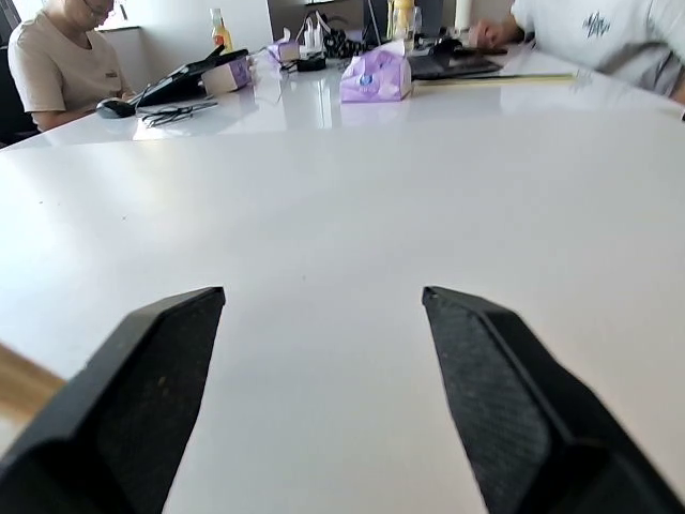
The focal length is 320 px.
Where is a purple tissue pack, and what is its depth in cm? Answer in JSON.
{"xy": [377, 75], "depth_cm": 57.3}
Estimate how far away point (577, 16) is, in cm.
73.0
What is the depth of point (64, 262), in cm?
25.9
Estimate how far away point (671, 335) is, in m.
0.15
